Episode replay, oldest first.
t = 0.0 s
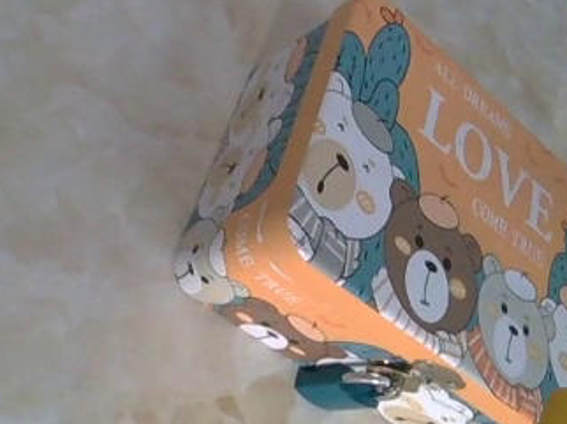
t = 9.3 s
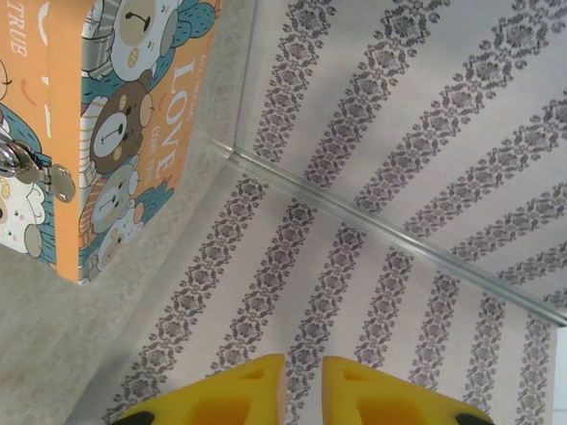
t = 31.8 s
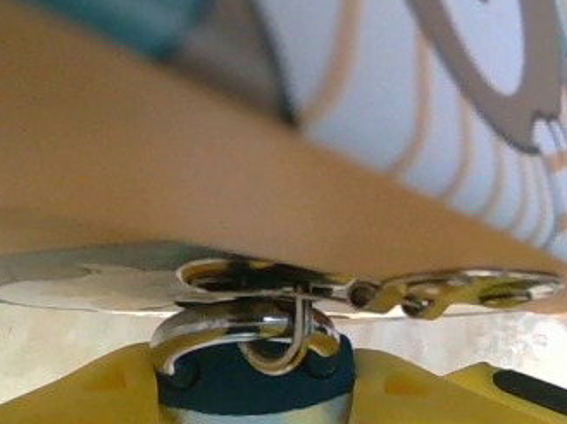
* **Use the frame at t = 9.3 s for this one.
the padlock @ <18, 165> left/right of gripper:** Left.
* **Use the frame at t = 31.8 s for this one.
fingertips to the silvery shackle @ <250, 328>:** 0.1cm left / 1.7cm up / 0.7cm back.
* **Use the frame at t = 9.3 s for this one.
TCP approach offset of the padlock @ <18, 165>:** 10.6cm.
